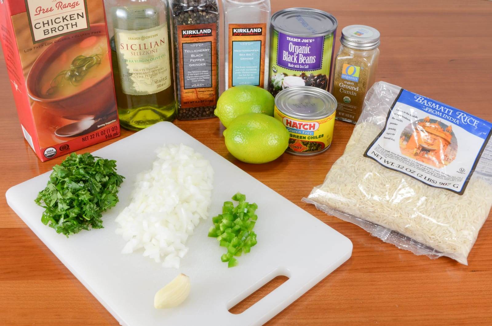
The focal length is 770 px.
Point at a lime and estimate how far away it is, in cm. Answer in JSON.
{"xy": [256, 138], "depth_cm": 80.5}
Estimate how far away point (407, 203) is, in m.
0.76
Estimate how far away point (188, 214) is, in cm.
74.5
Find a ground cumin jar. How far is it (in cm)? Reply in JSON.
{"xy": [355, 69], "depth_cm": 86.2}
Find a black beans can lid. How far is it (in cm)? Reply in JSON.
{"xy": [304, 22], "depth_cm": 87.4}
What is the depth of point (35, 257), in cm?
74.1
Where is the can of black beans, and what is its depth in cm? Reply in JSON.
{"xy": [301, 48], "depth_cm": 85.1}
